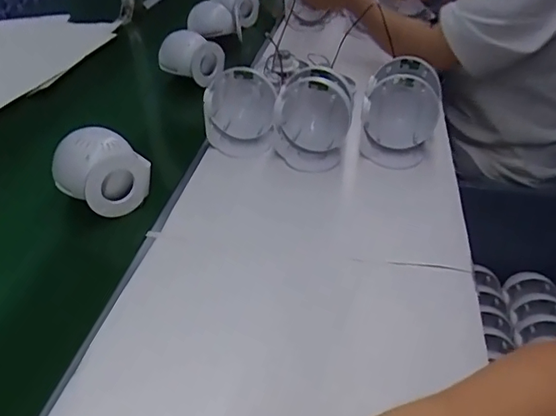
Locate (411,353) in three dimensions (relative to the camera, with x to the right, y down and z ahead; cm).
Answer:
(16.4, 17.9, 62.2)

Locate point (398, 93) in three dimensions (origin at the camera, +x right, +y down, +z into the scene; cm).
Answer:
(17.0, -16.2, 71.3)

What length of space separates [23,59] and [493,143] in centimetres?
146.0

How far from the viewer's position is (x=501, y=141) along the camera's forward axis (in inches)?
37.47

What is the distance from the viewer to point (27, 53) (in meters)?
1.630

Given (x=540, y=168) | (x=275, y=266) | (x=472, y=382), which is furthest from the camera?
(x=540, y=168)

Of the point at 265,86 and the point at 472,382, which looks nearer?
the point at 472,382

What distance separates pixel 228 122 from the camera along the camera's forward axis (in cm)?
83.3

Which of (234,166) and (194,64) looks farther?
(194,64)

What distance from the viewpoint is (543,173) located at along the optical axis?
0.968 meters

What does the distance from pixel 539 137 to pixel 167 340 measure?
0.749 m

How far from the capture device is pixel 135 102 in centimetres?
152.7

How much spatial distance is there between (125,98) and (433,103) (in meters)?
1.024

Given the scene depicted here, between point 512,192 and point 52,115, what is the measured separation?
37.52 inches

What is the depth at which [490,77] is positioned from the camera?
0.873 m

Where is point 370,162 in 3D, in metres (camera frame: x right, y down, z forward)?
(0.137, -0.068, 0.749)

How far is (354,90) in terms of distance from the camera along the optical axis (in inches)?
34.95

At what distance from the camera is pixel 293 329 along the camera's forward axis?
0.681 metres

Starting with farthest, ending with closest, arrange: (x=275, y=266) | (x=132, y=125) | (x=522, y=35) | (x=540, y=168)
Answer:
(x=132, y=125) > (x=540, y=168) > (x=522, y=35) > (x=275, y=266)

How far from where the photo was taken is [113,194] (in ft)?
2.151

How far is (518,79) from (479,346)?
50.4cm

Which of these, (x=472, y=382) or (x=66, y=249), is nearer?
(x=472, y=382)

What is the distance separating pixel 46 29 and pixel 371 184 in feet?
4.084
